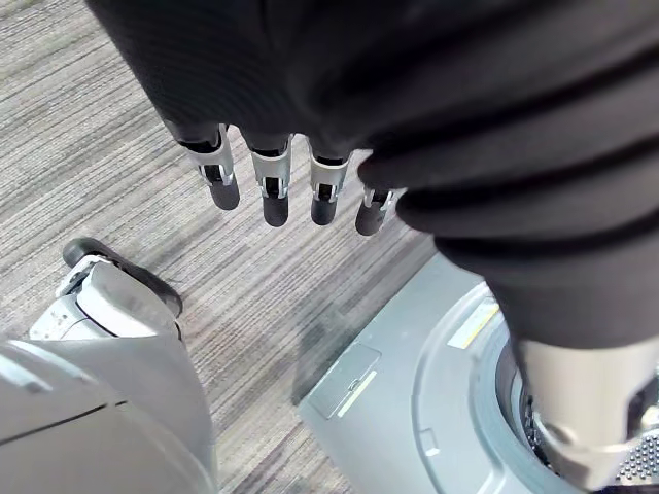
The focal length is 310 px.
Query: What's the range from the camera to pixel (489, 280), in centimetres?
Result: about 8.1 cm
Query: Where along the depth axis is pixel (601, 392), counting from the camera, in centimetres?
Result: about 9.4 cm
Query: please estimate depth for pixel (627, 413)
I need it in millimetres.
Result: about 101 mm
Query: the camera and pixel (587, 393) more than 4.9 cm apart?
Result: yes
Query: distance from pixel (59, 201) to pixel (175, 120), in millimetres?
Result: about 552 mm
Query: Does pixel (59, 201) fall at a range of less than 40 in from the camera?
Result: yes
